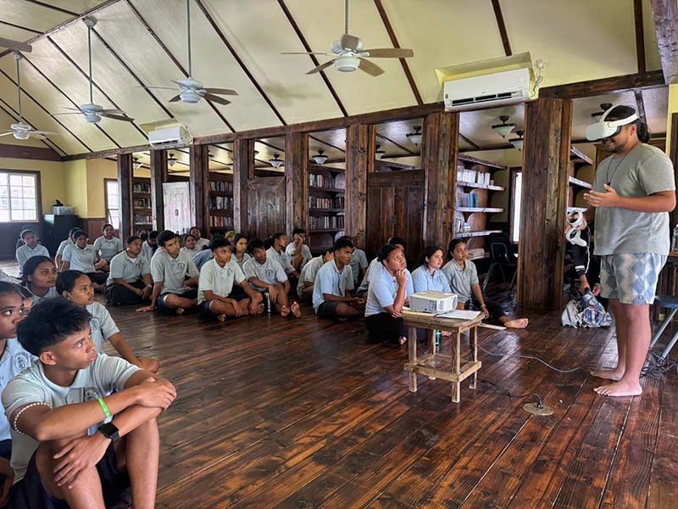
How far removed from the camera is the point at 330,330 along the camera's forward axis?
14.7 feet

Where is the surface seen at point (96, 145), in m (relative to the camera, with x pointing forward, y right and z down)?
(11.18, -6.15, -2.76)

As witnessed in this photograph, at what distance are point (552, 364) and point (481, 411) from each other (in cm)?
114

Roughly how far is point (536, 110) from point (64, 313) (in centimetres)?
541

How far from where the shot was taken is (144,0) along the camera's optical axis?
6.45 m

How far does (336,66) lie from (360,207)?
2561 mm

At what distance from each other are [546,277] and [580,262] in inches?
35.0

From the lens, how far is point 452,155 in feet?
19.7

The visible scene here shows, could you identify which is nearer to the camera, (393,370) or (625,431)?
(625,431)

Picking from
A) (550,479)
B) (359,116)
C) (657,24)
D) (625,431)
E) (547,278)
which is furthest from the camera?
(359,116)

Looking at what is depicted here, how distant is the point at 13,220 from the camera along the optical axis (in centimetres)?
1171

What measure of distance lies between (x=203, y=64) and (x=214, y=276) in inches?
158

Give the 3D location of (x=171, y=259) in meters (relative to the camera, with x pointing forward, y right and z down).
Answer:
(5.44, -2.06, 0.06)

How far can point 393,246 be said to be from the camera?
375cm

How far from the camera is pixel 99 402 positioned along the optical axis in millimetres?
1431

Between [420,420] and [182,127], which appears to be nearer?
[420,420]

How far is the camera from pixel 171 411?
2.65 m

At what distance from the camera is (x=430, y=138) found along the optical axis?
609 cm

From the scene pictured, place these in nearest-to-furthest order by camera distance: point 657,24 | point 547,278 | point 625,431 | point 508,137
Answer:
point 625,431 < point 657,24 < point 547,278 < point 508,137

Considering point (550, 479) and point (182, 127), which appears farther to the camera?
point (182, 127)

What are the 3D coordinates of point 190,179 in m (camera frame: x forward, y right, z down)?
(9.24, -3.11, -1.57)

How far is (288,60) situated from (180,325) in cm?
407

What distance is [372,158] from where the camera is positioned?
6.89m
